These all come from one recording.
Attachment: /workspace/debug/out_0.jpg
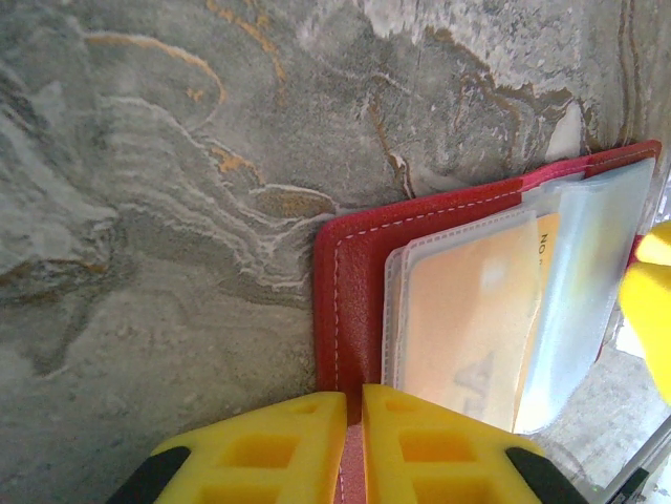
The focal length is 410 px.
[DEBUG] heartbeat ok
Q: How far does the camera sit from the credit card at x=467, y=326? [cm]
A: 9.8
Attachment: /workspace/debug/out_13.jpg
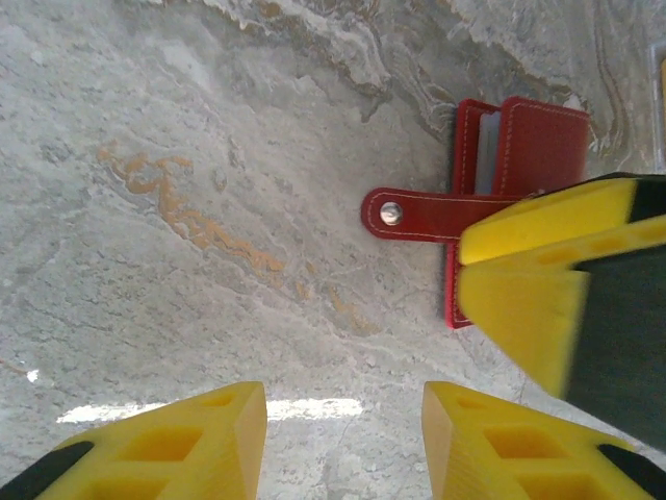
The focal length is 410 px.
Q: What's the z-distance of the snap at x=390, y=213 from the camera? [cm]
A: 17.0
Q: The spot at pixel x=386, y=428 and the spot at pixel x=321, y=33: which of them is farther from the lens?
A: spot at pixel x=386, y=428
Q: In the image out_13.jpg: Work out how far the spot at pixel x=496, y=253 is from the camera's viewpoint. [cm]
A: 16.3
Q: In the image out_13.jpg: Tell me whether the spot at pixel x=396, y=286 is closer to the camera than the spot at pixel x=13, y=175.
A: no
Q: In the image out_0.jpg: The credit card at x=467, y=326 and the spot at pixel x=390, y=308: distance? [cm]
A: 2.5
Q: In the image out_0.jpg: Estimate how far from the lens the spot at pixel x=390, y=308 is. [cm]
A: 8.4
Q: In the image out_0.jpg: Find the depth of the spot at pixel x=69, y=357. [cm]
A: 5.6
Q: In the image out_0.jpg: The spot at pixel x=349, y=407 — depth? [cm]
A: 8.9
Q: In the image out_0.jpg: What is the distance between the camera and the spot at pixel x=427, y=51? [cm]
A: 7.7
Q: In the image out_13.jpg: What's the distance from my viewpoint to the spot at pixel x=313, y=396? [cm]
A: 16.9
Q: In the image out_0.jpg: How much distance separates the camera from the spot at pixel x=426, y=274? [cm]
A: 8.4
